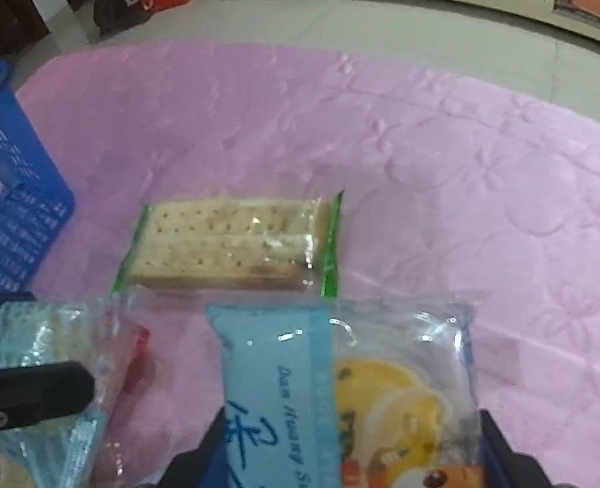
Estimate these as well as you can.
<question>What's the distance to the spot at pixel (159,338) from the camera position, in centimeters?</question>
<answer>The depth is 20.9 centimeters.</answer>
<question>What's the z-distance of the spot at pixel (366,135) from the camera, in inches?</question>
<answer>I'd estimate 10.1 inches.</answer>
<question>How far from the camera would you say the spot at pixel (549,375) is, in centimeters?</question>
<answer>Depth: 15.5 centimeters.</answer>
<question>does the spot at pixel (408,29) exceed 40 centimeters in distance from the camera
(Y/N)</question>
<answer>Y</answer>
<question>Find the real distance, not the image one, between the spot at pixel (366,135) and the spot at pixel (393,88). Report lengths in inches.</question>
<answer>Straight line: 2.2 inches.</answer>
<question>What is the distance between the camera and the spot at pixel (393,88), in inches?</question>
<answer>I'd estimate 11.1 inches.</answer>
